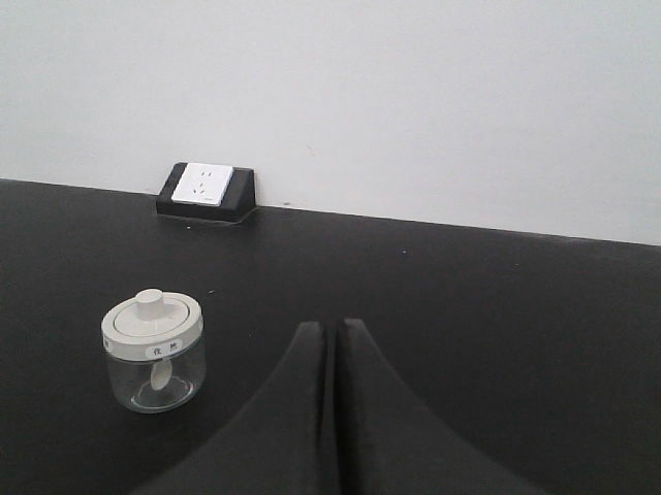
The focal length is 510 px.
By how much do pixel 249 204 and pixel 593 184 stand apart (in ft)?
1.802

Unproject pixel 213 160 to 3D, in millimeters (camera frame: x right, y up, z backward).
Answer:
(-209, 122, -908)

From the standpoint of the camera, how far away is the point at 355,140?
838 millimetres

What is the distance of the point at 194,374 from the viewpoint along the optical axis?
1.457 ft

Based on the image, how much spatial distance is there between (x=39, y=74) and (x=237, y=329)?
0.672 metres

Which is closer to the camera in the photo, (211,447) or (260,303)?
(211,447)

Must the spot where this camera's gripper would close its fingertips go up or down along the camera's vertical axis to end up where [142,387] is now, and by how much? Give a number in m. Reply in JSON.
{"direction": "down", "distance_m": 0.101}

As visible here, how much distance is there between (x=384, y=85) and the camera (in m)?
0.794

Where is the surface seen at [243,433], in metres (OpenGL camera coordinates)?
(-0.012, -0.029, -0.073)

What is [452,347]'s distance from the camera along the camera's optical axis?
540 millimetres

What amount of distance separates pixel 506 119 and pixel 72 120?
75.5 cm

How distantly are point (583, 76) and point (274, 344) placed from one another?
1.878ft

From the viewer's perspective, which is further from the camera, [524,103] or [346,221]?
[346,221]

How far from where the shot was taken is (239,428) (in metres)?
0.074

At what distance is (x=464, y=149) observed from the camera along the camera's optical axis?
806mm

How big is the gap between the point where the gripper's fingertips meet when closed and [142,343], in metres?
0.325

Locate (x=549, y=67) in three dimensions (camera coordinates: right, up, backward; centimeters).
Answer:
(31.2, 23.1, -73.7)

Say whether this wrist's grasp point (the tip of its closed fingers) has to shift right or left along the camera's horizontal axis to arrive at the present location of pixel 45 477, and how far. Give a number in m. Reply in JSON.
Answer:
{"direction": "left", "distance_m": 0.210}

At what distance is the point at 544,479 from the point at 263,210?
0.616 meters

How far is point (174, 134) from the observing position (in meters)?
0.906

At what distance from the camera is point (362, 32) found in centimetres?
77.1

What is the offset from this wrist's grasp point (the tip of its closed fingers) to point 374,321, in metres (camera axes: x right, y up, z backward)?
(0.049, -0.076, -0.461)

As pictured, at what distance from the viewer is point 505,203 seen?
0.826 metres

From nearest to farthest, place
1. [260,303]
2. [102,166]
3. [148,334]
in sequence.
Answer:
1. [148,334]
2. [260,303]
3. [102,166]

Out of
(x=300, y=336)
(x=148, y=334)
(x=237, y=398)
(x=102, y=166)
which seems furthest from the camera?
(x=102, y=166)

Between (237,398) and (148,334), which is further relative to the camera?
(237,398)

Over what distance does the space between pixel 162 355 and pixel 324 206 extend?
517 mm
